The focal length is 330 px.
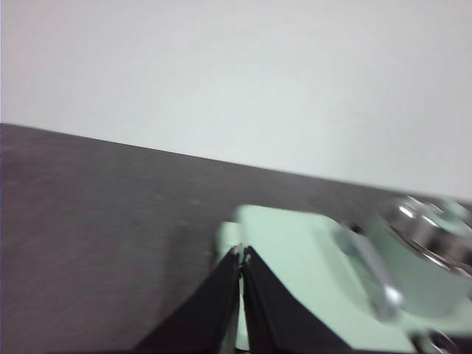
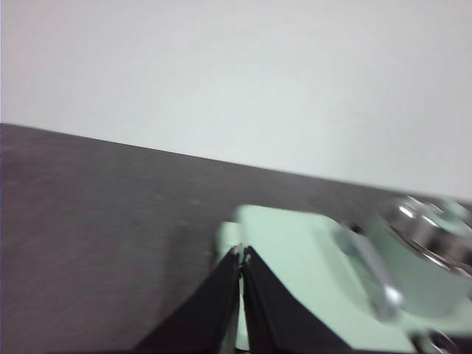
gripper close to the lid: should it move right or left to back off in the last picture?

left

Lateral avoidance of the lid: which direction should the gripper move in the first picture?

left

